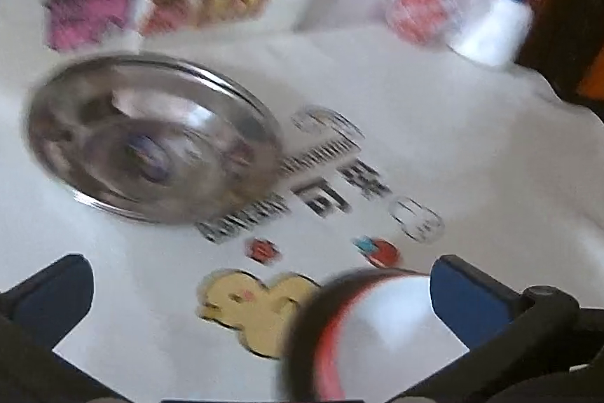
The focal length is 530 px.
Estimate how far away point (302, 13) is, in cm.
57.1
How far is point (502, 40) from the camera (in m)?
0.63
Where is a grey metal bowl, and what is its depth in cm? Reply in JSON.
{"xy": [156, 139], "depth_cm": 35.5}
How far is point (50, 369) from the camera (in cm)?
6.8
